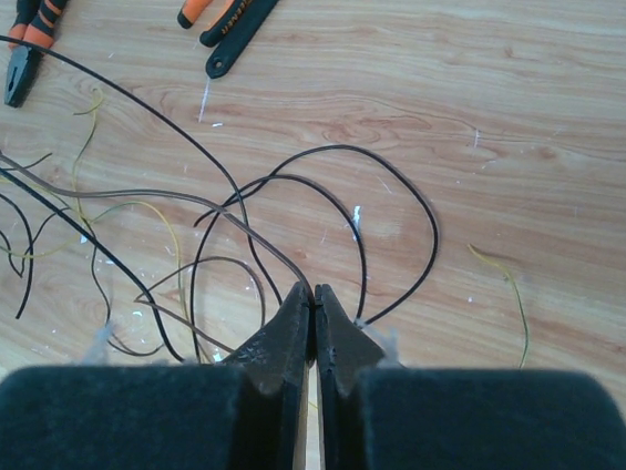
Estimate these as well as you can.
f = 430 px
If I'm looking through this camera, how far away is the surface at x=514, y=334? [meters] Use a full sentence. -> In camera coordinates, the surface at x=514, y=334 has a depth of 0.265 m.
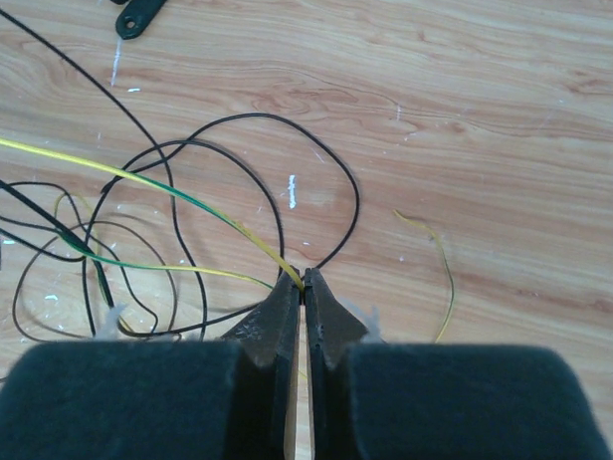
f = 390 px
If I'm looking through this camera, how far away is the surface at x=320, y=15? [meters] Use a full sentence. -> In camera coordinates, the surface at x=320, y=15 has a depth of 0.317 m.
